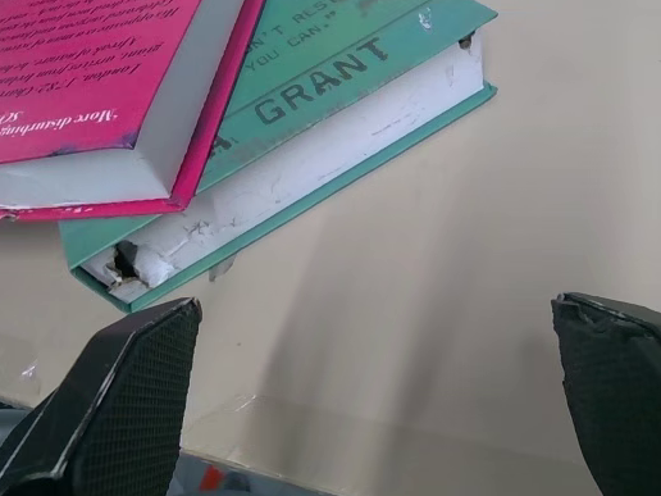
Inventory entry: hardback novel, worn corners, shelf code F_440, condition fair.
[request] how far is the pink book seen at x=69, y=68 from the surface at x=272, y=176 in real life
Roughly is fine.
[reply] Approximately 8 centimetres.
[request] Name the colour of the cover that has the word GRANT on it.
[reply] The cover with the word GRANT on it is green.
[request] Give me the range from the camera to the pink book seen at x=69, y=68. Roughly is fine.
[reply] It's roughly 17 centimetres from the lens.
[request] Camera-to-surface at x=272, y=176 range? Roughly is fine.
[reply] I'd estimate 18 centimetres.
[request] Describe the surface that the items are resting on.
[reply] They are resting on a smooth, pale beige surface.
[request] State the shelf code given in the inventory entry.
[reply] The shelf code is F_440.
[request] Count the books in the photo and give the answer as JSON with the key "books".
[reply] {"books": 2}
